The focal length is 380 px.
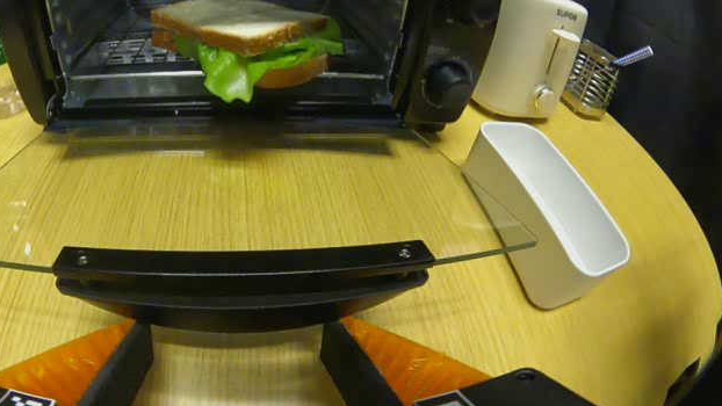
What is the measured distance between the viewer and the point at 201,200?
203 millimetres

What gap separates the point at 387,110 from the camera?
0.854ft

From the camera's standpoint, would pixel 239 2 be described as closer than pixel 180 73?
No

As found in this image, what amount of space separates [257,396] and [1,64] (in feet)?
1.087

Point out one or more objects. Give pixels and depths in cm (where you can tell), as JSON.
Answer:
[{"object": "black electric oven", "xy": [247, 13], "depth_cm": 22.2}, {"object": "white rectangular dish", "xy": [546, 210], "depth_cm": 18.0}, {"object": "white toaster", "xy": [531, 48], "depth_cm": 29.1}, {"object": "wire holder", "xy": [592, 77]}]

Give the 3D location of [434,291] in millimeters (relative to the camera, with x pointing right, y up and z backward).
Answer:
(42, -54, -195)

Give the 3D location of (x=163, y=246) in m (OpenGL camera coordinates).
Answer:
(-0.102, -0.029, -0.174)

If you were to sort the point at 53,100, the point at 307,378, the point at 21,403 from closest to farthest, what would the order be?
1. the point at 21,403
2. the point at 307,378
3. the point at 53,100

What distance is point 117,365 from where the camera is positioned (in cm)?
9.0

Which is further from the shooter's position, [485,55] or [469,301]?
[485,55]

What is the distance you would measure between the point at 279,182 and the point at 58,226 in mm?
141

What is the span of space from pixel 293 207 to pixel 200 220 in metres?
0.055

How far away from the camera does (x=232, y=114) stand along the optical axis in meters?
0.229

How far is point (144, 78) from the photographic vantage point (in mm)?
209

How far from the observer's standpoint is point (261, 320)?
119mm

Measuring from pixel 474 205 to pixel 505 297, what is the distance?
3.01 inches

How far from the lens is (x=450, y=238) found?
0.224m

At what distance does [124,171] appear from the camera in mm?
203
